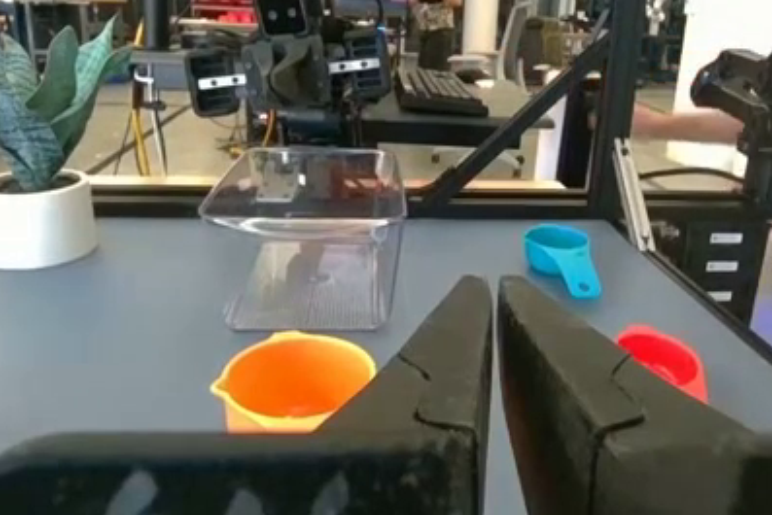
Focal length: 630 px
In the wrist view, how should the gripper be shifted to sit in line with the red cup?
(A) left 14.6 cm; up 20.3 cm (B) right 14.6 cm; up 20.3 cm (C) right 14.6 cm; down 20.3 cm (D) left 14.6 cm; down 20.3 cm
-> C
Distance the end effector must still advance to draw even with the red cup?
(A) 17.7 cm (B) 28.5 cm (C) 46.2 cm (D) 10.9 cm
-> B
